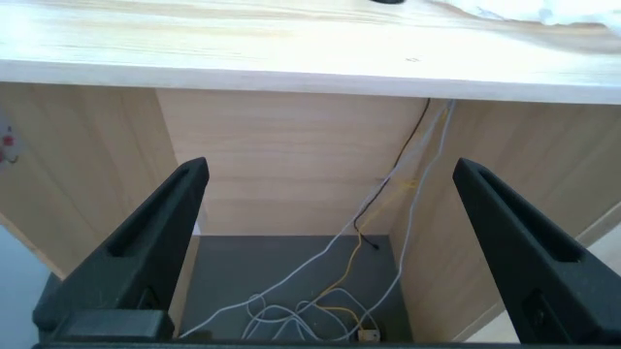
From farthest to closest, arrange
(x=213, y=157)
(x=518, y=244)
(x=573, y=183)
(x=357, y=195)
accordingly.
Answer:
1. (x=357, y=195)
2. (x=213, y=157)
3. (x=573, y=183)
4. (x=518, y=244)

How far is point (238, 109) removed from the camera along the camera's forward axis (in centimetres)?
82.2

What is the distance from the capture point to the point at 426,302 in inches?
38.07

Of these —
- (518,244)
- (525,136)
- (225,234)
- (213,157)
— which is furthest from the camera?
(225,234)

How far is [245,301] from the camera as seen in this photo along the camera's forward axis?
1069 millimetres

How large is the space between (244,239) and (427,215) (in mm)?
649

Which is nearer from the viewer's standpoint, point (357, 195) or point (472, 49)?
point (472, 49)

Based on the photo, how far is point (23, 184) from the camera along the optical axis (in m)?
0.404

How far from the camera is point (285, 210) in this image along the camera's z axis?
1.138 metres

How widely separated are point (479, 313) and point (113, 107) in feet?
2.868

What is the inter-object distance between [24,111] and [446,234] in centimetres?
88.2

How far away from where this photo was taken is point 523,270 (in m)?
0.091

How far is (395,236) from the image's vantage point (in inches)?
47.08

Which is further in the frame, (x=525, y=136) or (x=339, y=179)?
(x=339, y=179)

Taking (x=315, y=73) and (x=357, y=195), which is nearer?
(x=315, y=73)

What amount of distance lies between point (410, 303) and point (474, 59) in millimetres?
986

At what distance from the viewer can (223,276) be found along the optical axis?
111.0cm

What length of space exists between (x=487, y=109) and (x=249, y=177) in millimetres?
670

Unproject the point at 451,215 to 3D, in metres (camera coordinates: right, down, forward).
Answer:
(0.372, 0.091, 0.829)

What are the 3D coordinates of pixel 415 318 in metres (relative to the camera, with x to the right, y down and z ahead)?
(0.348, 0.445, 1.035)

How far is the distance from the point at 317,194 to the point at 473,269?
0.513 metres

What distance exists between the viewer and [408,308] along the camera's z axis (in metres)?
1.093

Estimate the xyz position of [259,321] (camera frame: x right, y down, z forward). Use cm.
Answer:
(-15.7, 45.6, 104.0)
